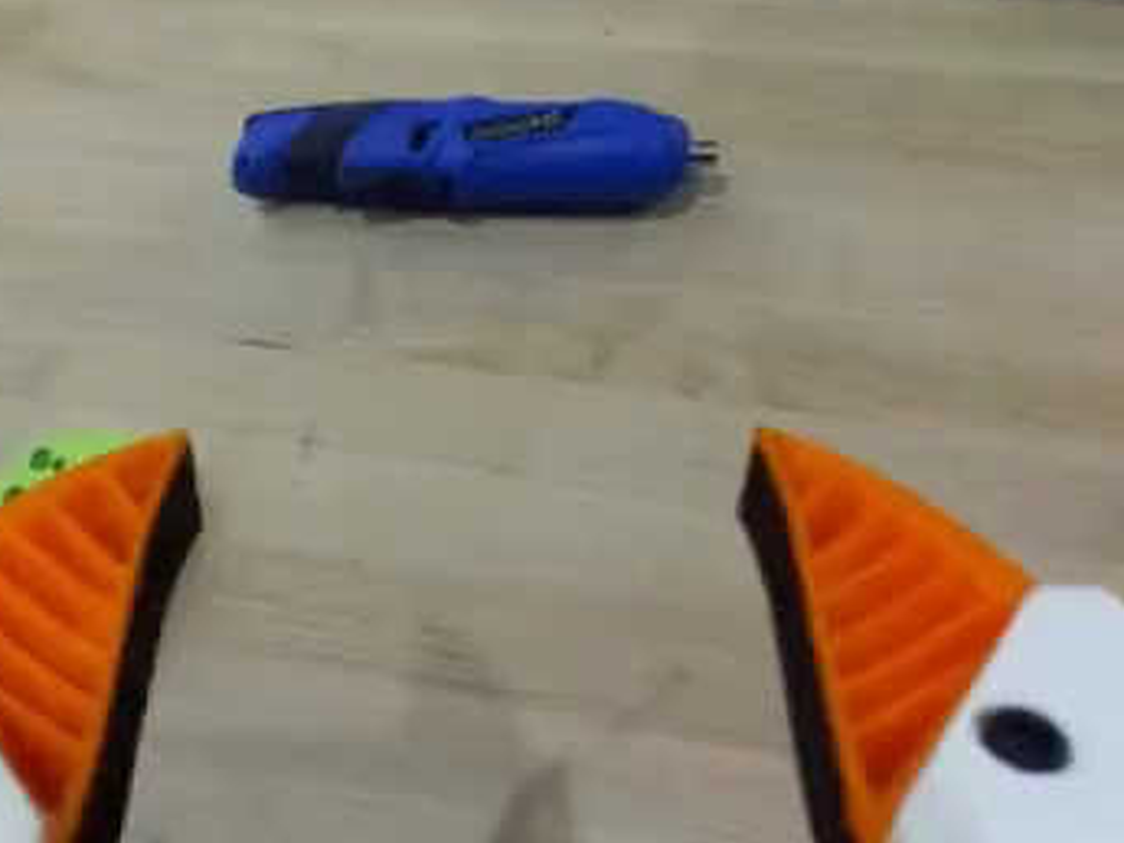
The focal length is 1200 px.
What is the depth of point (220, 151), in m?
0.602
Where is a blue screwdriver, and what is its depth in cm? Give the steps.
Location: (403, 151)
Edge pixels: (236, 156), (713, 156)
Size in the image = 713 − 236 = 477 px
True size ≈ 21.5 cm
Distance = focal length × true size ÷ size in the image = 1200 × 21.5 ÷ 477 = 54.1 cm
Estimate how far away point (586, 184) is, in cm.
50.9
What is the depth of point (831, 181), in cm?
54.3
